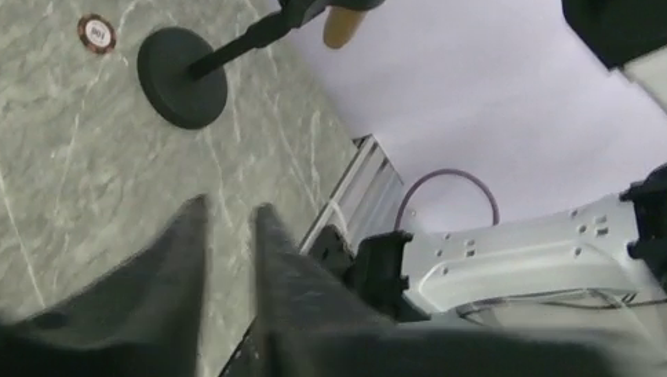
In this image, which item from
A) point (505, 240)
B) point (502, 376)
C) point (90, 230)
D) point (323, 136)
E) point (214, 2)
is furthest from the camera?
point (323, 136)

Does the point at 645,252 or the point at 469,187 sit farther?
the point at 469,187

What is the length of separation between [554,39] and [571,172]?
0.612ft

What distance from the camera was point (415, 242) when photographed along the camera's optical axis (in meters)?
0.583

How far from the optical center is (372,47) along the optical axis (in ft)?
2.584

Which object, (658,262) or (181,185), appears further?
(181,185)

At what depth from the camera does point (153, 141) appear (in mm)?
553

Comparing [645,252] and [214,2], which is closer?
[645,252]

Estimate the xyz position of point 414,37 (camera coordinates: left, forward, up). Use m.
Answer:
(-0.101, 0.763, 0.192)

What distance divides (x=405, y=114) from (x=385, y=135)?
0.050m

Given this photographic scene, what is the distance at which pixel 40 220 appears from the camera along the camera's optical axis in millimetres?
444

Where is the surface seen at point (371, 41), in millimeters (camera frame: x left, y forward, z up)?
(-48, 785, 194)

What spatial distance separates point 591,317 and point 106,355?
92.9cm

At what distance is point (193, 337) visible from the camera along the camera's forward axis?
4.44 inches

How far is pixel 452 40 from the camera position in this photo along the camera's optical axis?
74.7 centimetres

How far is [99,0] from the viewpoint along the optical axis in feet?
1.768

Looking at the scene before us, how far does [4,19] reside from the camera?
453 millimetres

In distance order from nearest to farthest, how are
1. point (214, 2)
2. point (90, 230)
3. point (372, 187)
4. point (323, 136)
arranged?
point (90, 230) < point (214, 2) < point (323, 136) < point (372, 187)

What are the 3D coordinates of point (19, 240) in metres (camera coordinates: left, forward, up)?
(0.237, 0.427, -0.040)

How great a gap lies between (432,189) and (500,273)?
15.33 inches

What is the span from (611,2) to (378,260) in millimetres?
356

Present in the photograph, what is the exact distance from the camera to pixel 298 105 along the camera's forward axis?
756 millimetres

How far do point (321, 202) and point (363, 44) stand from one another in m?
0.220
